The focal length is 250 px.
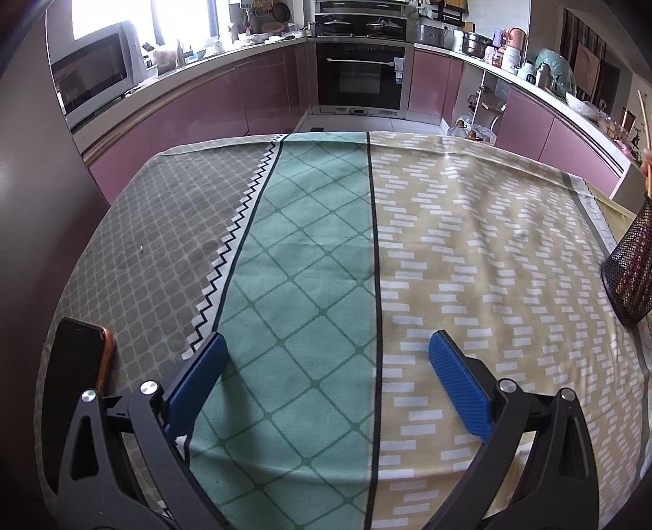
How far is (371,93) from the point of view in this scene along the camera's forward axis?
1863 mm

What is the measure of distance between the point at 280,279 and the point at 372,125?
7.103 feet

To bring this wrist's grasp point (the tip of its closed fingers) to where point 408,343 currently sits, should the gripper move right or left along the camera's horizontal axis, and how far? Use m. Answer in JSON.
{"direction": "right", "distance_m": 0.040}

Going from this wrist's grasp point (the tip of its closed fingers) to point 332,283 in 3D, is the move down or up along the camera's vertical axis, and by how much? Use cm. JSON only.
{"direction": "up", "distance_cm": 2.4}

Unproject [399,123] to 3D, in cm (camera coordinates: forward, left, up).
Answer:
(193.8, -64.0, 125.3)

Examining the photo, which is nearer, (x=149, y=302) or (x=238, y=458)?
(x=238, y=458)

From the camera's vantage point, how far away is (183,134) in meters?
0.534

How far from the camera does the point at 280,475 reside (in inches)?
3.02

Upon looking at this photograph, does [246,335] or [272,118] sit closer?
[246,335]

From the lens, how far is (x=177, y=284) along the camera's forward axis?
136 mm

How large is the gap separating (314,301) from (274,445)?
0.075 meters

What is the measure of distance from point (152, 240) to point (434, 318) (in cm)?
20.0

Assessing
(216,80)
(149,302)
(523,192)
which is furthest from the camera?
(216,80)

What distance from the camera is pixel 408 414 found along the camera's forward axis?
9.3 centimetres

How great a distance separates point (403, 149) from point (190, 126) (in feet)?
2.091

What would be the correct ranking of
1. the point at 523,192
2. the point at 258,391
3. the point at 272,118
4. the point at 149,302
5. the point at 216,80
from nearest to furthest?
the point at 258,391, the point at 149,302, the point at 523,192, the point at 216,80, the point at 272,118

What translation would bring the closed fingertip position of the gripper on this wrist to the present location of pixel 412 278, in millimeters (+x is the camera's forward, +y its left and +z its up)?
(6, -48, 27)

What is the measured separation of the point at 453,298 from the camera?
0.419 feet

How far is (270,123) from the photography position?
120.3cm

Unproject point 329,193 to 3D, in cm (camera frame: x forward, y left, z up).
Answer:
(18.2, -0.1, 5.2)

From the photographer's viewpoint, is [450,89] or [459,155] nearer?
[459,155]

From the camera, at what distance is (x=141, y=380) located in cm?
9.8

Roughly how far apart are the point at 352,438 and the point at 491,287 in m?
0.116

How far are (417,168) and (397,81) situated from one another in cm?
220.5

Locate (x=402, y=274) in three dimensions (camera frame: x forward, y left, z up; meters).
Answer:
(0.138, -0.042, -0.006)

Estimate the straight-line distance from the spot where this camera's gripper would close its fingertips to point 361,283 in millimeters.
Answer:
31

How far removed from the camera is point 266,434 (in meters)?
0.089
